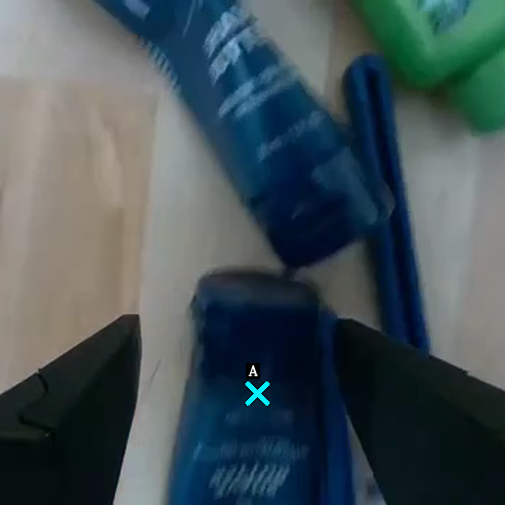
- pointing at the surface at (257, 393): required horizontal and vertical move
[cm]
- That's 0.3 cm to the right and 0.8 cm down.
